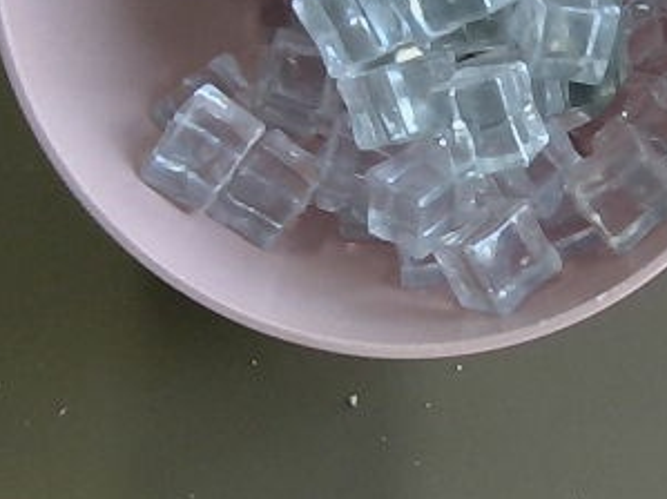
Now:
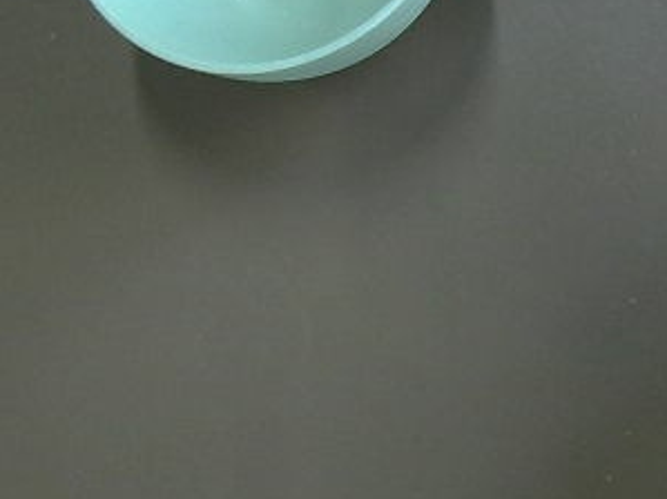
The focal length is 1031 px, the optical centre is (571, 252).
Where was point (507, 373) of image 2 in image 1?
out of view
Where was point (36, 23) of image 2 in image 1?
out of view
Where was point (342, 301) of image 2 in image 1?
out of view
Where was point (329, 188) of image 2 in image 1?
out of view
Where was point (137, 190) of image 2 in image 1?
out of view
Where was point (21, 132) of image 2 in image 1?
out of view
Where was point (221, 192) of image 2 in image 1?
out of view
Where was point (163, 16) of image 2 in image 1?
out of view
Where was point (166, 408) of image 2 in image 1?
out of view
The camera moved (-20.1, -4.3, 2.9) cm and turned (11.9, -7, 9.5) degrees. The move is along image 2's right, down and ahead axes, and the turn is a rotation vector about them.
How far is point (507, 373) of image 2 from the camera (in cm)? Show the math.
In image 1: out of view, so can't triangulate
Estimated depth: about 35.4 cm
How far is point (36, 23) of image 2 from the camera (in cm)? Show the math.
In image 1: out of view, so can't triangulate
Estimated depth: about 39.7 cm
